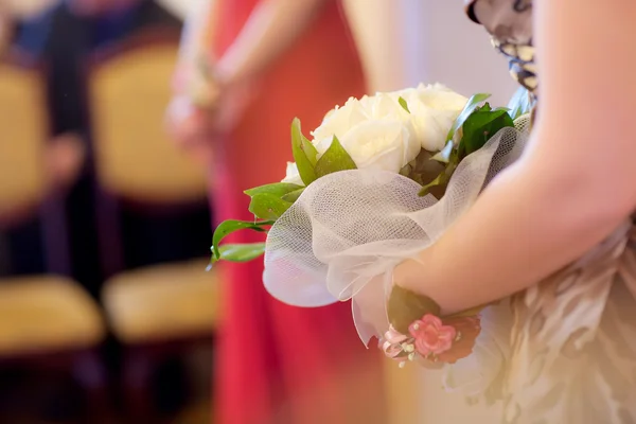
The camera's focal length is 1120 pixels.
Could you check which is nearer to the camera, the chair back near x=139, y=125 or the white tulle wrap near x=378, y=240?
white tulle wrap
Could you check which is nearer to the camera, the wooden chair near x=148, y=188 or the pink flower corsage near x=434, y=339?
pink flower corsage
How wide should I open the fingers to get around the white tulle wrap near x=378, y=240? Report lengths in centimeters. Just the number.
23.6
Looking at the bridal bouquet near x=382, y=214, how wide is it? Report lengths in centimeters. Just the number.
22.6
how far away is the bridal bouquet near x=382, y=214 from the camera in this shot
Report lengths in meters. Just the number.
0.957
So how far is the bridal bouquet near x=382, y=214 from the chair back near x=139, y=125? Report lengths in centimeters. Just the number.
160.4
